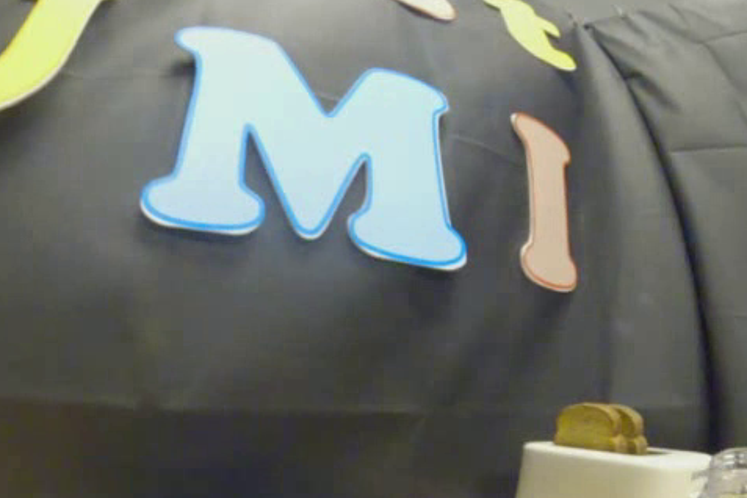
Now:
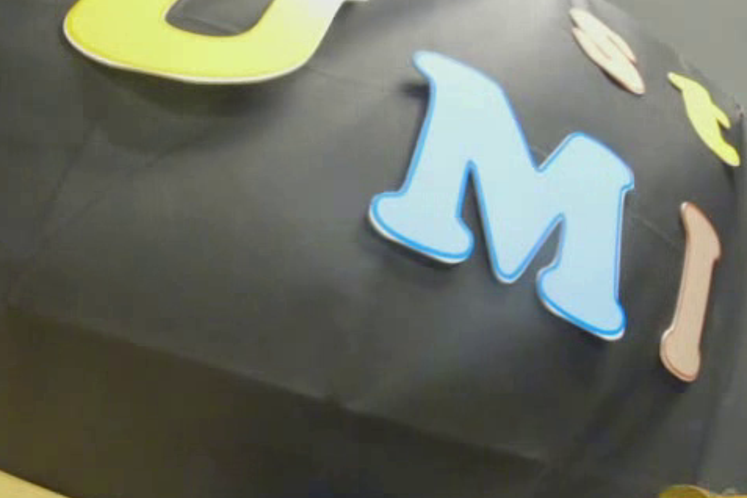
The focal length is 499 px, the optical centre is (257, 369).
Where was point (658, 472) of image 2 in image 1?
[561, 392]
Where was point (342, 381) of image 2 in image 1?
[155, 381]
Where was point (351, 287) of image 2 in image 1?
[140, 285]
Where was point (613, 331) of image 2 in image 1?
[453, 259]
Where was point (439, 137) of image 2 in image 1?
[208, 109]
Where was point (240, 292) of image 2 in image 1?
[29, 316]
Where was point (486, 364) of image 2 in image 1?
[311, 328]
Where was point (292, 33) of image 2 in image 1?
[45, 46]
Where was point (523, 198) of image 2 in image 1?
[315, 147]
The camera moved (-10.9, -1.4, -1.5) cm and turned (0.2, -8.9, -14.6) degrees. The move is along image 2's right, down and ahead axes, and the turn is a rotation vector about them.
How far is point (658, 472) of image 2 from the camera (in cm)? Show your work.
In image 1: (561, 392)
Lens distortion: too large to triangulate
Depth ≈ 55.1 cm
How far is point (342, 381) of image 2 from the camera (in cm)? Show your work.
In image 1: (155, 381)
Lens distortion: small
Without the rotation = (155, 381) rotated by (-0.2, 8.9, 14.6) degrees = (233, 367)
Parallax in x = 233 - 342 = -109 px
Pixels from centre = 233 - 257 = -24 px
Depth = (focal length × move right - pixels from centre × move ahead) / parallax = (499 × (-10.9) - (-24) × (-1.5)) / (-109) = (-5439.1 - 36) / (-109) = -5475.1 / (-109) = 50.2 cm
